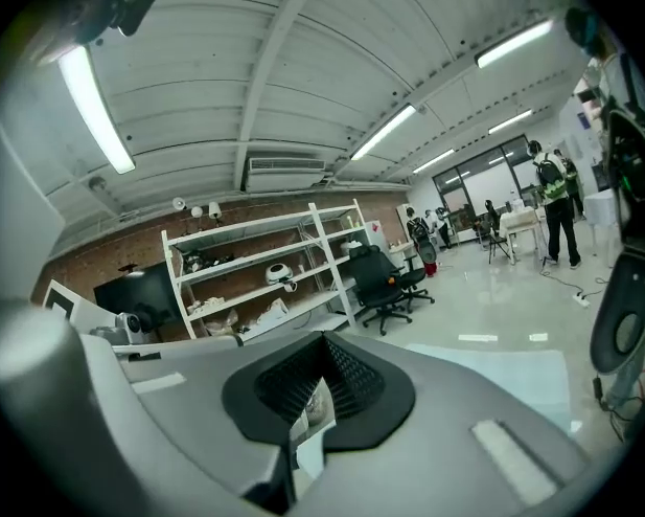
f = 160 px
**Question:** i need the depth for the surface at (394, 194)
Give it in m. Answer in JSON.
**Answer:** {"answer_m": 4.93}

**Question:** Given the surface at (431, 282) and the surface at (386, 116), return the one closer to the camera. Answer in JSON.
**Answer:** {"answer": "surface at (386, 116)"}

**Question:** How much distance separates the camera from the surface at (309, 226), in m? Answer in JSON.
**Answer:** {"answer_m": 2.96}

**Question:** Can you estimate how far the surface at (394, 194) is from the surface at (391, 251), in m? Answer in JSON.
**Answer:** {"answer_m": 2.59}

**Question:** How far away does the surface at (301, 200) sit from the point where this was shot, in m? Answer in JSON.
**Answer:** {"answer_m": 3.02}

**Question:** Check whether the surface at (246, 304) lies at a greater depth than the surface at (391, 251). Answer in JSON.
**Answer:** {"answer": false}

